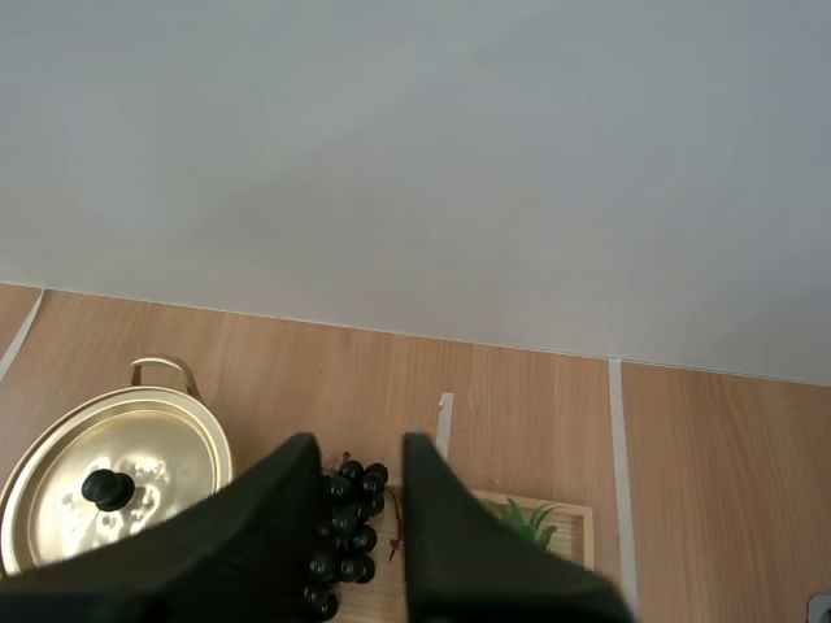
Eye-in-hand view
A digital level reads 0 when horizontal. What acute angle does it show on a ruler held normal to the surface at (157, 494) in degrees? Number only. 80
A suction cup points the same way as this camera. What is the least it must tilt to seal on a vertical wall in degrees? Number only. 58
